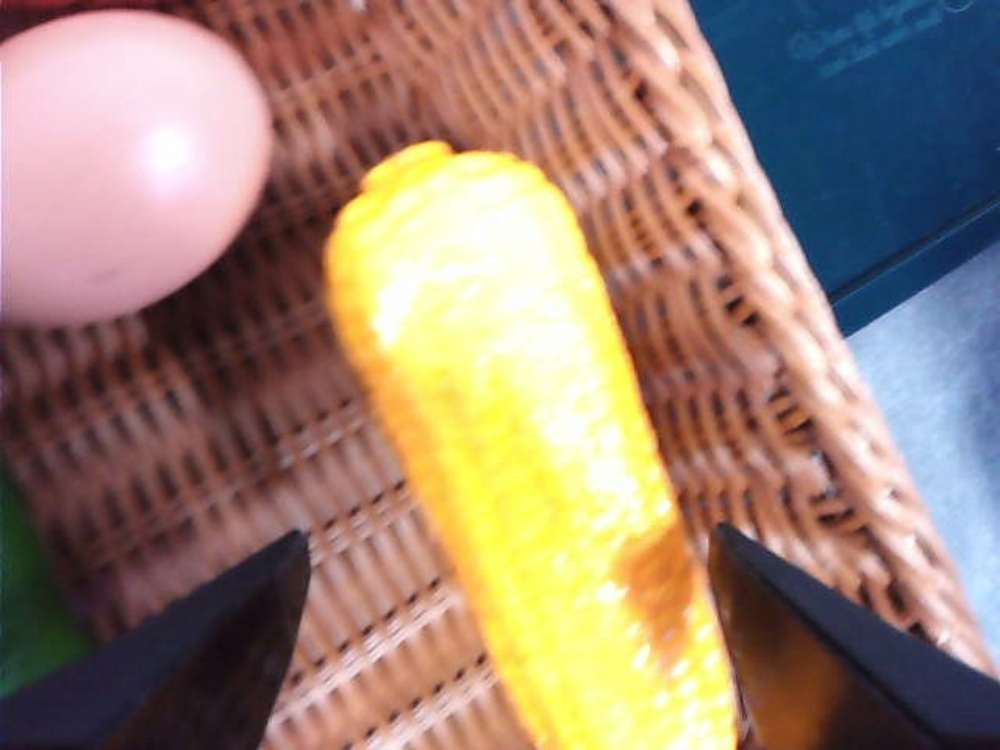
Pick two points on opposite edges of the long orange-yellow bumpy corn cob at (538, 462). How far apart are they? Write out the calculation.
Real size ≈ 4.3 cm
Edges: (426, 512), (647, 415)
Size in pixels = √((647 − 426)² + (512 − 415)²) = 241 px
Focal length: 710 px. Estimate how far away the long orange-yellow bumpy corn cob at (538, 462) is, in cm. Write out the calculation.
Distance = focal length × real size / size in pixels = 710 × 4.3 / 241 = 12.7 cm
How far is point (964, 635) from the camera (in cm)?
12.8
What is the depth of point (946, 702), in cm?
7.1
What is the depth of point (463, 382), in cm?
11.5
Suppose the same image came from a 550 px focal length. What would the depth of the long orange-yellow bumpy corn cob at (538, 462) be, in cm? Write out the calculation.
Distance = focal length × real size / size in pixels = 550 × 4.3 / 241 = 9.8 cm
